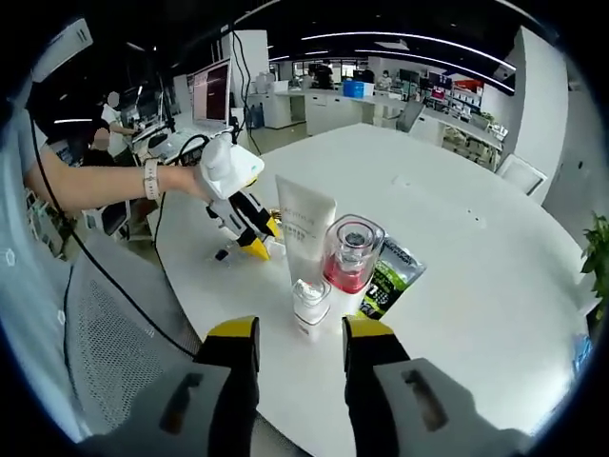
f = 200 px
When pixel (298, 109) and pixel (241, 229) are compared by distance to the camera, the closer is pixel (241, 229).
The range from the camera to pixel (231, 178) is 23 centimeters.
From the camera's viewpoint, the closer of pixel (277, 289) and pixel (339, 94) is pixel (277, 289).
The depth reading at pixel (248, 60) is 292 centimeters.
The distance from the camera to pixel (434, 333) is 21 centimeters.
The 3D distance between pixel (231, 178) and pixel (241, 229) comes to 9 centimeters.
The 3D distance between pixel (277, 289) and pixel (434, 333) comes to 25 centimeters.
